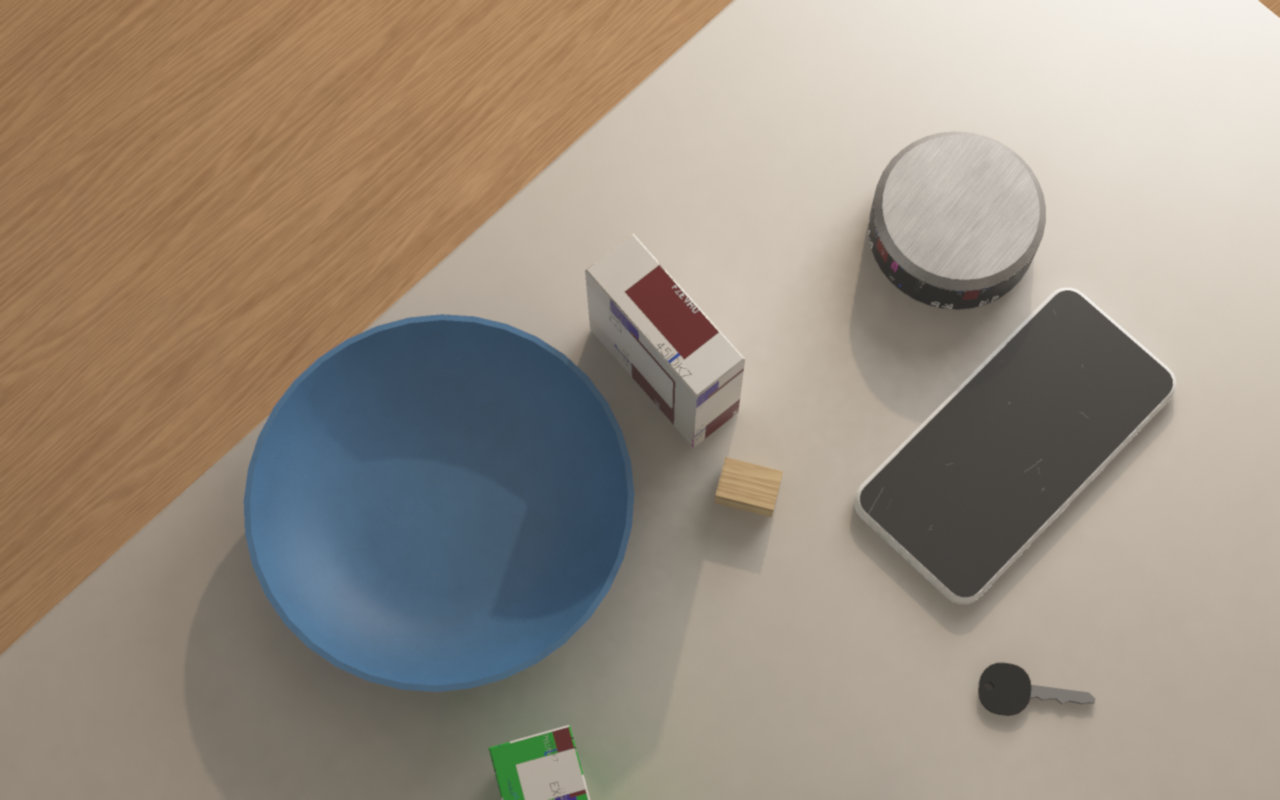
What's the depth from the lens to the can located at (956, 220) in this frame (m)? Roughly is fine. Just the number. 1.01
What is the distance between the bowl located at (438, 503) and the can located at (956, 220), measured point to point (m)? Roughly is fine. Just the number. 0.29
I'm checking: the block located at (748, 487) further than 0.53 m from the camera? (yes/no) Yes.
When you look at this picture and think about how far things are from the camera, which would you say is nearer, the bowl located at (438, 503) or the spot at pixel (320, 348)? bowl located at (438, 503)
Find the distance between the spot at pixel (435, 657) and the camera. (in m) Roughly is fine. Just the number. 0.96
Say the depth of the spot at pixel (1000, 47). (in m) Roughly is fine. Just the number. 1.07
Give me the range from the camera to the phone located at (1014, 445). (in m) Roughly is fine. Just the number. 1.00
